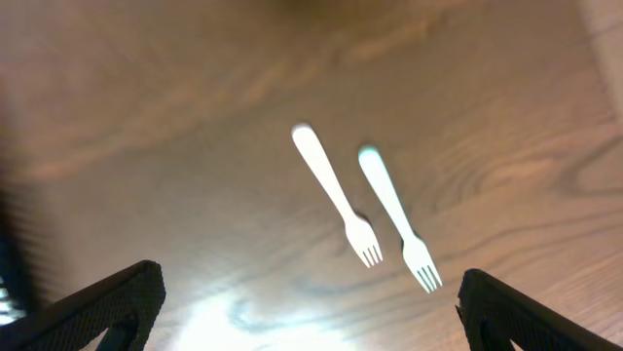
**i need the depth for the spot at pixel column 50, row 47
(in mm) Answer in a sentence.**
The distance between the lens and the spot at pixel column 50, row 47 is 303 mm.

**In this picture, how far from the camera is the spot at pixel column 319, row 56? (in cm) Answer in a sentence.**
Along the camera's viewing axis, the spot at pixel column 319, row 56 is 32.5 cm out.

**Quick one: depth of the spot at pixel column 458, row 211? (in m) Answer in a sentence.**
The camera sees the spot at pixel column 458, row 211 at a depth of 0.341 m.

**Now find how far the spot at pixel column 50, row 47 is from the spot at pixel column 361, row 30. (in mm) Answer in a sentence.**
Going straight from the spot at pixel column 361, row 30 to the spot at pixel column 50, row 47 covers 308 mm.

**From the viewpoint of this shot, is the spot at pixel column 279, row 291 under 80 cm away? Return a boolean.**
true

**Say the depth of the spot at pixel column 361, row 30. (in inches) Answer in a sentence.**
The depth of the spot at pixel column 361, row 30 is 12.9 in.

